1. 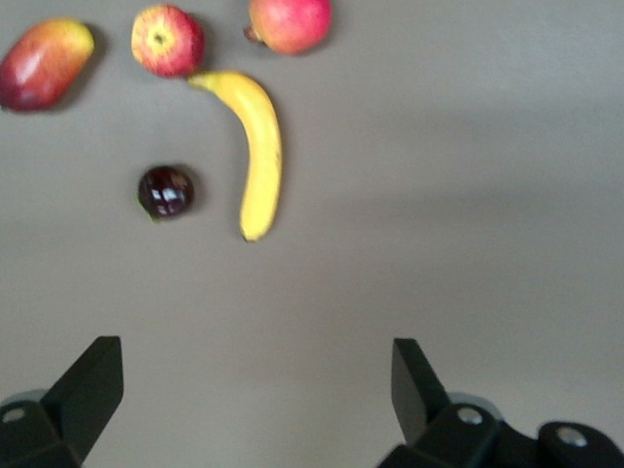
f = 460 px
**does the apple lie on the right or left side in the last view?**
left

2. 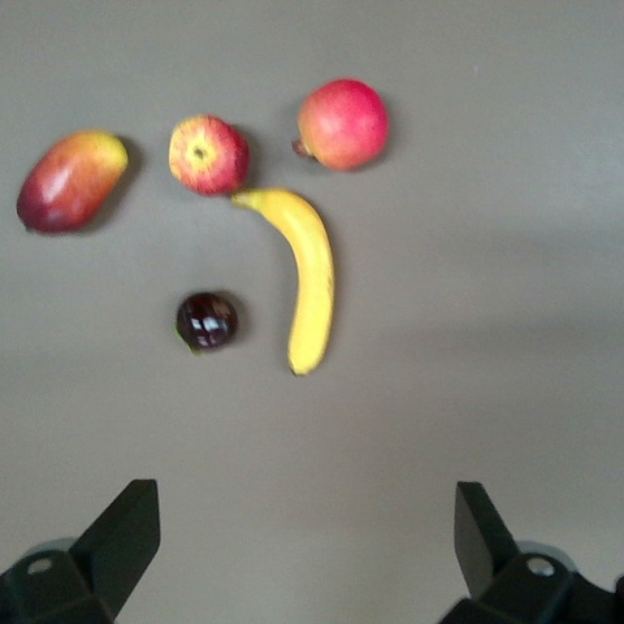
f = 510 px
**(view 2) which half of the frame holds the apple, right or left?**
left

